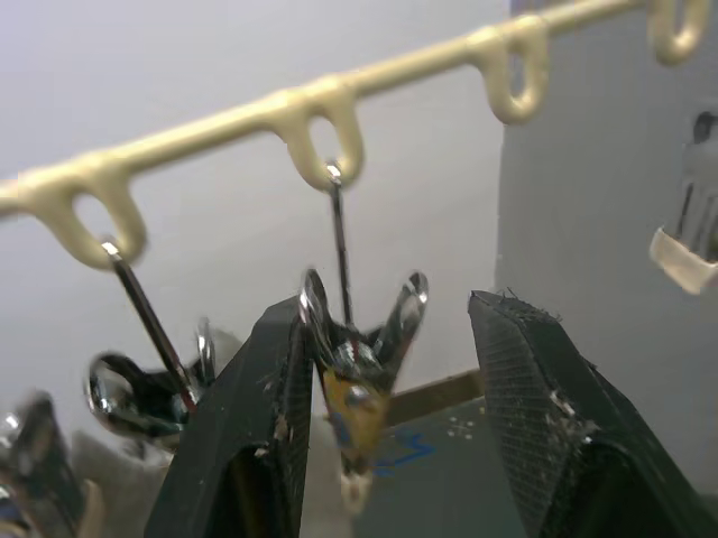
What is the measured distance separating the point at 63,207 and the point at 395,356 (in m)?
0.086

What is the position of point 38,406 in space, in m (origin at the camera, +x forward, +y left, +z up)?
(0.110, 0.080, -0.036)

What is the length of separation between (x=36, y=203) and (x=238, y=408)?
7.6 cm

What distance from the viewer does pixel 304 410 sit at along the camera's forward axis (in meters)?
0.081

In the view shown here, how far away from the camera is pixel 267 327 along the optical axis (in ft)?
0.274

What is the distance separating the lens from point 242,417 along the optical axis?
64mm

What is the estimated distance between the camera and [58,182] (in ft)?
0.336

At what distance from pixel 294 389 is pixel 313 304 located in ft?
0.073

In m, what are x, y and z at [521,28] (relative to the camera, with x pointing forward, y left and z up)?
(0.113, -0.043, 0.061)

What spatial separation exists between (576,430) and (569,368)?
0.012m

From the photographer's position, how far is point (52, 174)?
10.2cm

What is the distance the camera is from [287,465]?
65 mm

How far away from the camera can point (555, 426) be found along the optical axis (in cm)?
6.3

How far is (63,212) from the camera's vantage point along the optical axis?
0.106 meters

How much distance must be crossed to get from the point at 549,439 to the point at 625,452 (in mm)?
10

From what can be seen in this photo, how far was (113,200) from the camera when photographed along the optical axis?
0.110 metres

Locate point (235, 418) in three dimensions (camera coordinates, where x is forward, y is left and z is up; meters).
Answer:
(0.064, 0.018, -0.023)

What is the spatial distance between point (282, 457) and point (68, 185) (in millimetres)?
84
